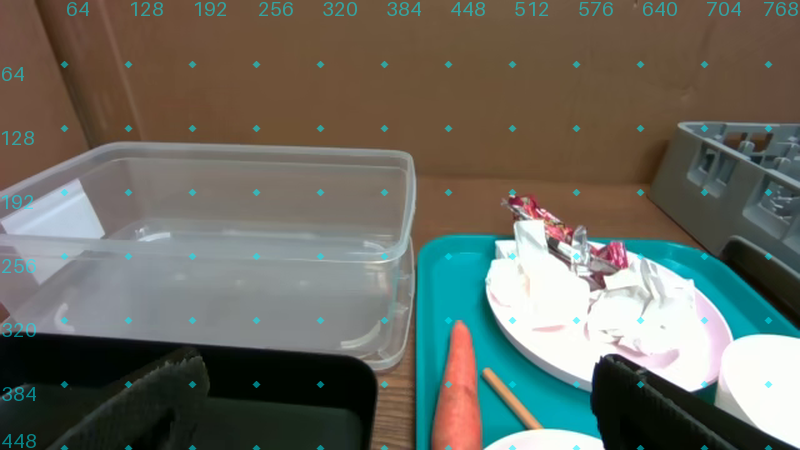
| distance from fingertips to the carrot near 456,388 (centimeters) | 18.1 |
